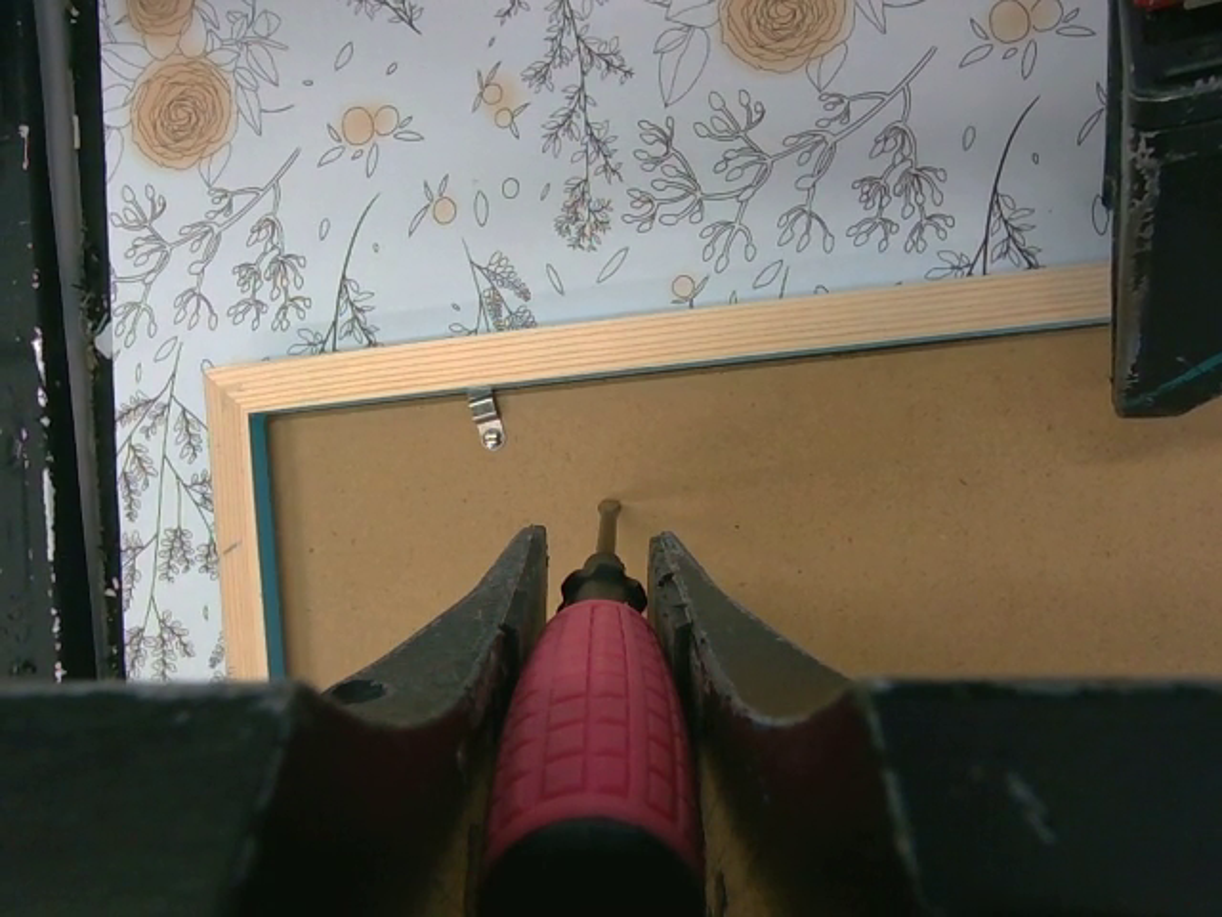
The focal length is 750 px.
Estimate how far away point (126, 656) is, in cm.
25.4
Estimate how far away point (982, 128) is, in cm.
21.6
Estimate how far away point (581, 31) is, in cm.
23.4
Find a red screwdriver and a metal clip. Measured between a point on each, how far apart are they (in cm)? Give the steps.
Red screwdriver: at (592, 835), depth: about 7.4 cm
Metal clip: at (482, 402), depth: about 22.5 cm
Gap in the image plane: about 6.6 cm
Depth gap = 22.5 - 7.4 = 15.1 cm
Distance = sqrt(gap in the image plane^2 + depth gap^2) = sqrt(6.6^2 + 15.1^2) = 16.5 cm
